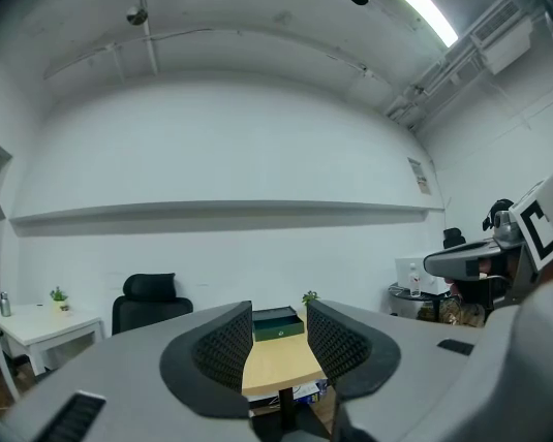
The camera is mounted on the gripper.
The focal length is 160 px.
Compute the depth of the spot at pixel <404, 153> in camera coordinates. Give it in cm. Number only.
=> 176
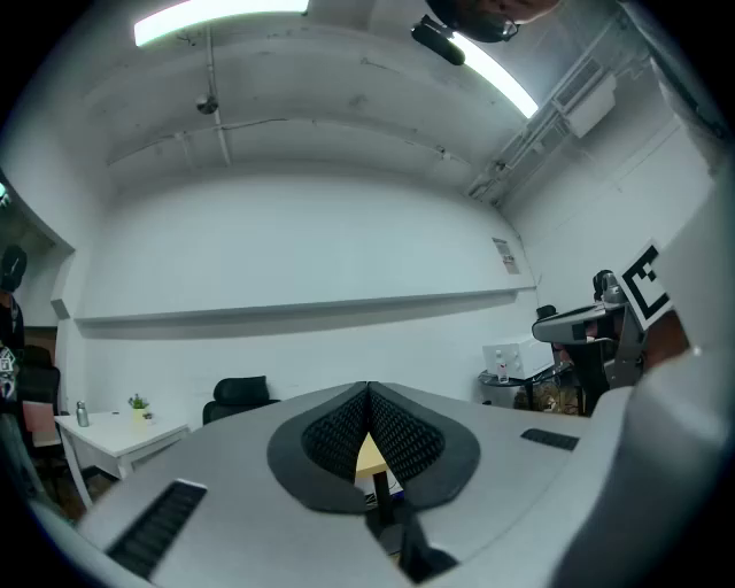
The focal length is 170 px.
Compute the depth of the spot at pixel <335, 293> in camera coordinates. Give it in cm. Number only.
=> 112
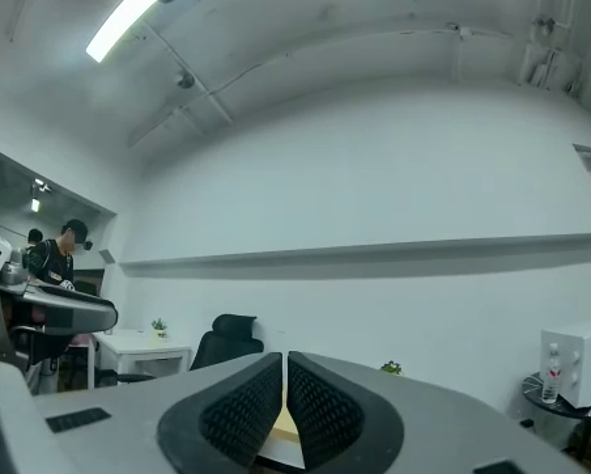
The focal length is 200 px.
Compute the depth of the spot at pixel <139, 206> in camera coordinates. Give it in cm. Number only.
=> 227
